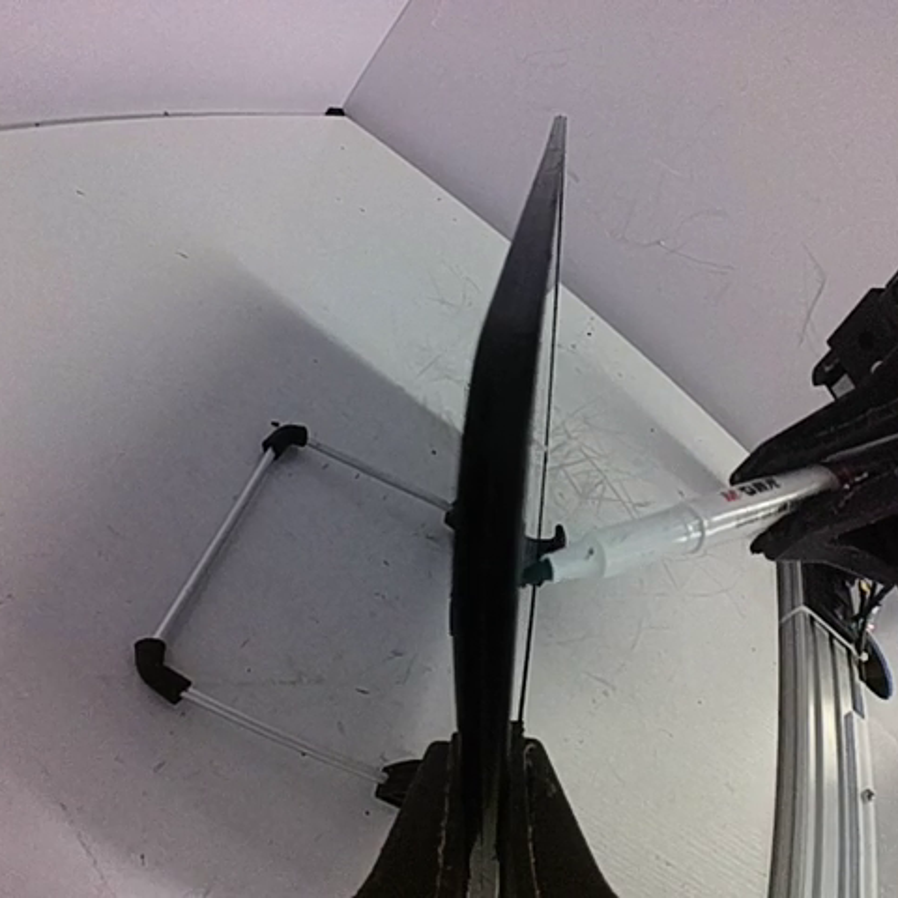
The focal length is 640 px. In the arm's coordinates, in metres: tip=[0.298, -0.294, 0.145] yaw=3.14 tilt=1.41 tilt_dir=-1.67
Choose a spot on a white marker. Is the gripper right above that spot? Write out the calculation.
White marker: pixel (741, 509)
Spot straight below the gripper: (260, 889)
Error right in the image: about 0.029 m
Error up in the image: about 0.038 m
Image right, in the arm's axes = (cos(yaw), sin(yaw)) = (cos(3.14), sin(3.14)) = (-1.000, 0.002)
Image up, in the arm's axes = (-sin(yaw), cos(yaw)) = (-0.002, -1.000)
Move = error right * image right + error up * image up = 0.029 * (-1.000, 0.002) + 0.038 * (-0.002, -1.000) = (-0.029, -0.038) m
New position = tip + move = (0.298, -0.294) + (-0.029, -0.038) = (0.269, -0.332) m
Length of the move = sqrt((-0.029)^2 + (-0.038)^2) = 0.048 m
Lined up (within 0.02 m)? 0.048 >= 0.02, so no
